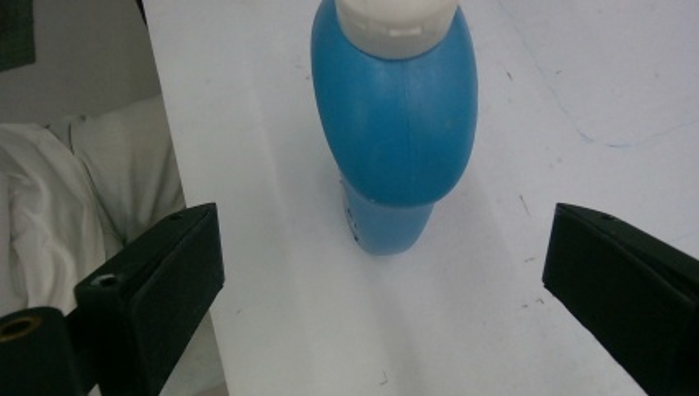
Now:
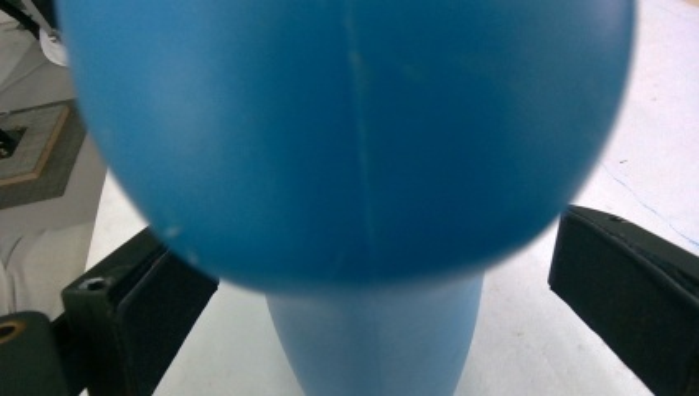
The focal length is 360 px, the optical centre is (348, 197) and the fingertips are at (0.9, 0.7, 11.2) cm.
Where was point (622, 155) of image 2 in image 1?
[560, 66]
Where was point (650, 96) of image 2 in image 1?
[598, 8]
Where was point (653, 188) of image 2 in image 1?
[571, 94]
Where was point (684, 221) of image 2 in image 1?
[584, 121]
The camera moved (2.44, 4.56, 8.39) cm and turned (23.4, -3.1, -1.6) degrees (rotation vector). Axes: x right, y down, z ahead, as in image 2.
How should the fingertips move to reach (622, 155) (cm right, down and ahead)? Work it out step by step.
Match in image 1: (560, 66)
Lens distortion: small
Without the rotation = (560, 66) rotated by (-23.4, 3.1, 1.6) degrees = (576, 223)
Shift in y = 223 - 155 = 68 px
Pixels from centre = 223 - 197 = 26 px
Depth = (focal length * move down - pixels from centre * move ahead) / shift = (360 * 4.56 - 26 * 8.39) / 68 = (1641.6 - 218.14) / 68 = 1423.46 / 68 = 20.9 cm
Right of the camera ≈ 16.1 cm
Down from the camera ≈ -2.4 cm
From the fingertips = (right, down, depth) - fingertips = (16.1, -2.4, 20.9) - (0.9, 0.7, 11.2) = (15.2, -3.1, 9.7) cm
Between the fingers? no
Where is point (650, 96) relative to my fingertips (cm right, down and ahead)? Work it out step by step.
Match in image 1: (598, 8)
Lens distortion: small
Without the rotation = (598, 8) rotated by (-23.4, 3.1, 1.6) degrees = (600, 173)
Shift in y = 173 - 96 = 77 px
Pixels from centre = 173 - 197 = -24 px
Depth = (focal length * move down - pixels from centre * move ahead) / shift = (360 * 4.56 - (-24) * 8.39) / 77 = (1641.6 - (-201.36)) / 77 = 1842.96 / 77 = 23.9 cm
Right of the camera ≈ 20.3 cm
Down from the camera ≈ -6.8 cm
From the fingertips = (right, down, depth) - fingertips = (20.3, -6.8, 23.9) - (0.9, 0.7, 11.2) = (19.4, -7.5, 12.7) cm
Between the fingers? no
